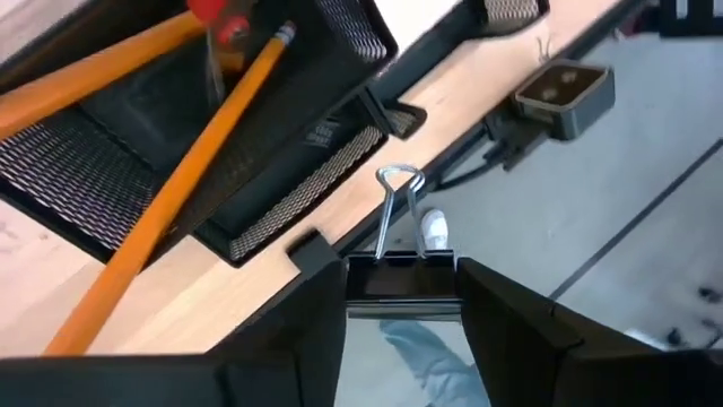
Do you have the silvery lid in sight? nope
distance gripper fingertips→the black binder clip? 10 millimetres.
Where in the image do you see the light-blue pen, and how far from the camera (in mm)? I can't tell, because I don't see any light-blue pen.
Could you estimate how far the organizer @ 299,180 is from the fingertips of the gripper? About 118 millimetres straight-line.
